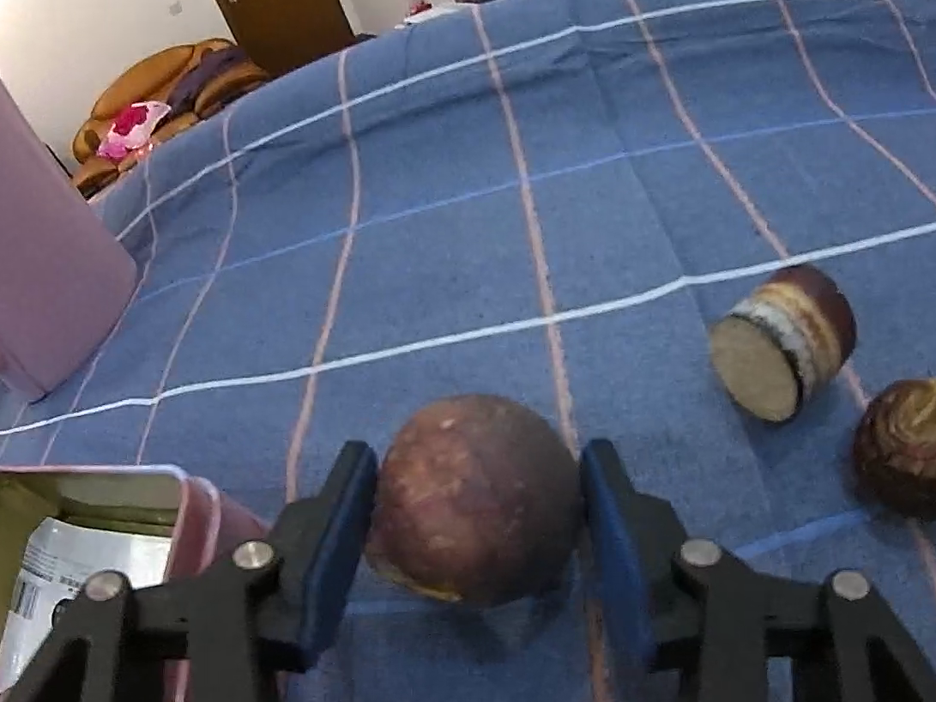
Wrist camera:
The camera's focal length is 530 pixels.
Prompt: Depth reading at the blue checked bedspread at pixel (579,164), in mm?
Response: approx. 238 millimeters

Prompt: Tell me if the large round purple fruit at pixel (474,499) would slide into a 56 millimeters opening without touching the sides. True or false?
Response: true

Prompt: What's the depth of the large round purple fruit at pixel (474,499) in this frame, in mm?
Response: approx. 93 millimeters

